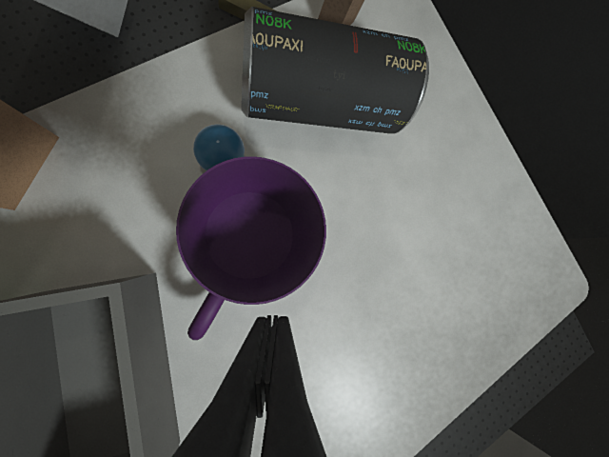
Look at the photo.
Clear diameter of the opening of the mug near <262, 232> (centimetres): 7.9
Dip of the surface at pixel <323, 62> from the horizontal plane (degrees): 19
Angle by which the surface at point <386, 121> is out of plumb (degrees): 16
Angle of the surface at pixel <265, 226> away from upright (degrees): 90
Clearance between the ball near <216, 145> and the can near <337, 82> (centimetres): 1.3
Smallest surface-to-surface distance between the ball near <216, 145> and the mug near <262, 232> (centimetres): 0.8
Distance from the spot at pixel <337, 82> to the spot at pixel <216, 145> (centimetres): 8.6
